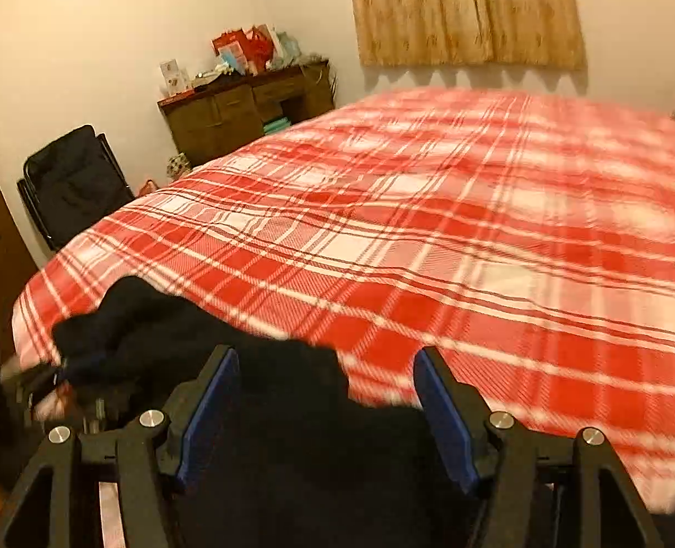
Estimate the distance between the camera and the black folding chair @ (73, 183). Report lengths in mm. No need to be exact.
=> Estimated at 1386 mm.
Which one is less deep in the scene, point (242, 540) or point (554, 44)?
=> Point (242, 540) is the nearer one.
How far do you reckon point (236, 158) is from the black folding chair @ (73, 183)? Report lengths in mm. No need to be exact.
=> 1474 mm or so.
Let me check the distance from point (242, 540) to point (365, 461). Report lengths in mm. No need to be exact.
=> Close to 74 mm.
